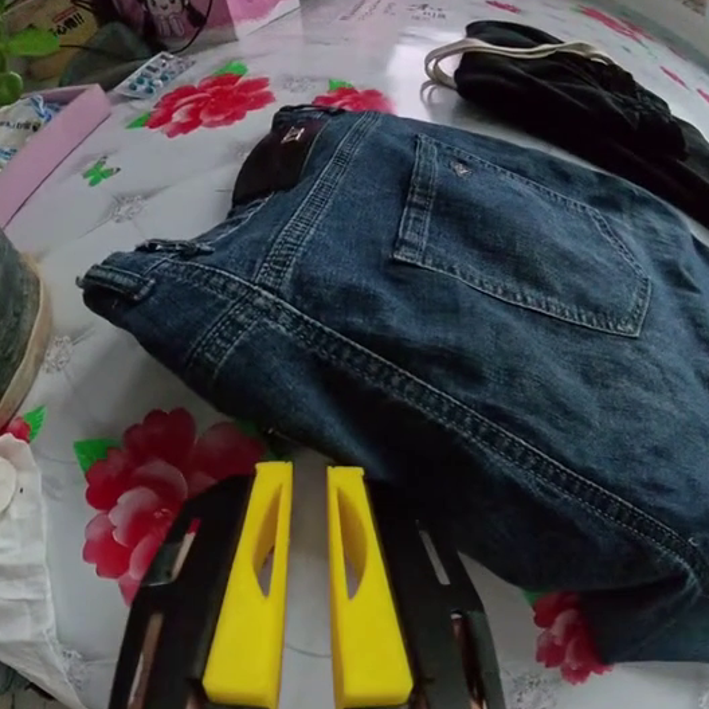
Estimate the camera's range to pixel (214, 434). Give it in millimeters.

185 mm.

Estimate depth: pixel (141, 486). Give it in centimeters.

It's 17.1 cm away.

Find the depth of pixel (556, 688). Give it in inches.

About 5.1 in.

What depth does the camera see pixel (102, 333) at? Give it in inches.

It's 8.3 in away.

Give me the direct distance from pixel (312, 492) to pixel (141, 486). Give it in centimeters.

Best guess: 9.3 cm.

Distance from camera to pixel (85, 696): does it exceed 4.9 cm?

yes

